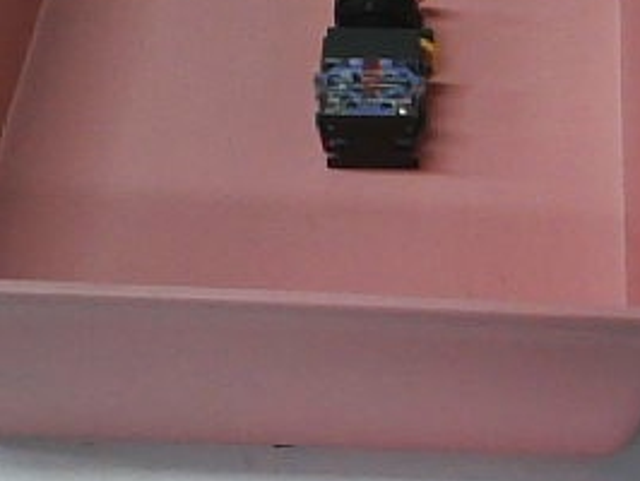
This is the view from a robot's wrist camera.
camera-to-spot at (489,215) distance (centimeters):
40.1
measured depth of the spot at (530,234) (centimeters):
39.5
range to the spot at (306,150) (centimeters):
42.5
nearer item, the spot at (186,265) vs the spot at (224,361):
spot at (224,361)
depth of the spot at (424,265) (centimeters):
39.3
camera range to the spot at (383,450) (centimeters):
35.8
